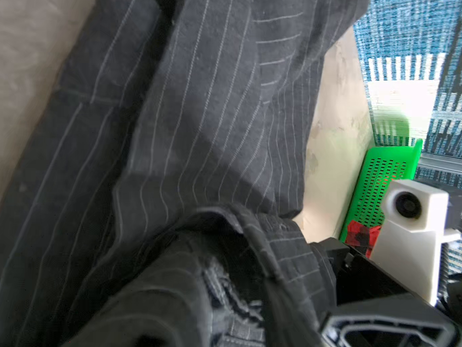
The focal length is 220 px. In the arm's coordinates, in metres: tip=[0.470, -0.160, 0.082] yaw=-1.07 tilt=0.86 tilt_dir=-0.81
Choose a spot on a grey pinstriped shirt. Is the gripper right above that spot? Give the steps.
Grey pinstriped shirt: pixel (213, 66)
Where the gripper would land: (145, 232)
Error right in the picture ≈ 0.031 m
Error up in the picture ≈ 0.088 m
Picture right, in the arm's axes = (cos(yaw), sin(yaw)) = (cos(-1.07), sin(-1.07)) = (0.480, -0.877)
Picture up, in the arm's axes = (-sin(yaw), cos(yaw)) = (0.877, 0.480)
Move = error right × picture right + error up × picture up = 0.031 × (0.480, -0.877) + 0.088 × (0.877, 0.480) = (0.092, 0.015) m
Goal = tip + move = (0.470, -0.160) + (0.092, 0.015) = (0.562, -0.145) m
Distance to move = √(0.092² + 0.015²) = 0.093 m
Lined up (within 0.02 m)? 0.093 ≥ 0.02, so no
